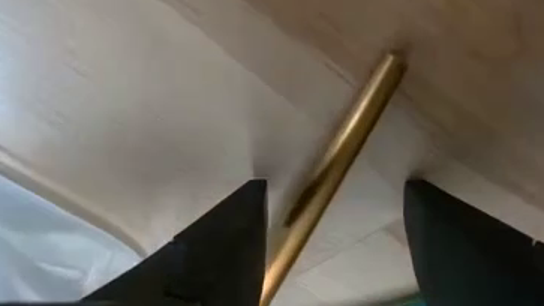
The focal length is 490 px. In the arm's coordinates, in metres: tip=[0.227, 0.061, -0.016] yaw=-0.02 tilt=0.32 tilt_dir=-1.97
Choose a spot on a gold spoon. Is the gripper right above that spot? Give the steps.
Gold spoon: at (342, 168)
Spot straight below the gripper: (343, 202)
Error right in the picture ≈ 0.000 m
Error up in the picture ≈ 0.014 m
Picture right, in the arm's axes = (cos(yaw), sin(yaw)) = (cos(-0.02), sin(-0.02)) = (1.000, -0.020)
Picture up, in the arm's axes = (-sin(yaw), cos(yaw)) = (0.020, 1.000)
Move = error right × picture right + error up × picture up = 0.000 × (1.000, -0.020) + 0.014 × (0.020, 1.000) = (0.000, 0.014) m
New position = tip + move = (0.227, 0.061) + (0.000, 0.014) = (0.227, 0.075) m
Length of the move = √(0.000² + 0.014²) = 0.014 m
Lined up (within 0.02 m)? 0.014 < 0.02, so yes
